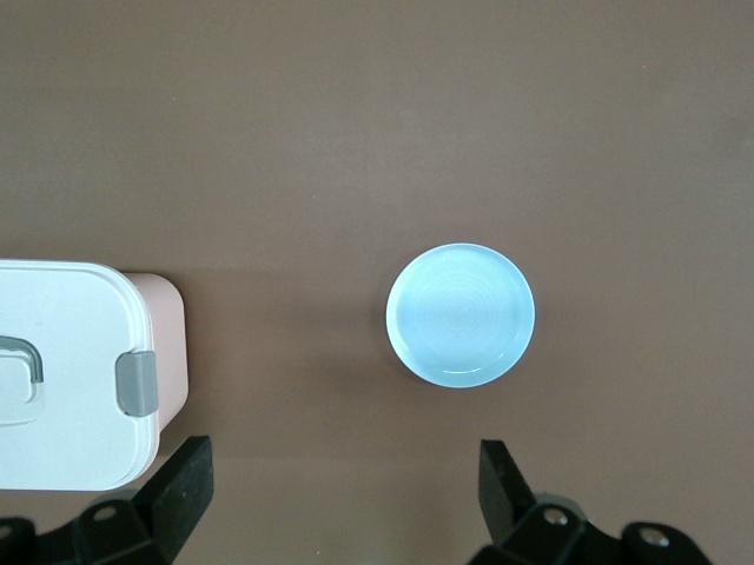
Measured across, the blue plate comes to 7.2 inches.
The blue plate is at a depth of 22.9 inches.
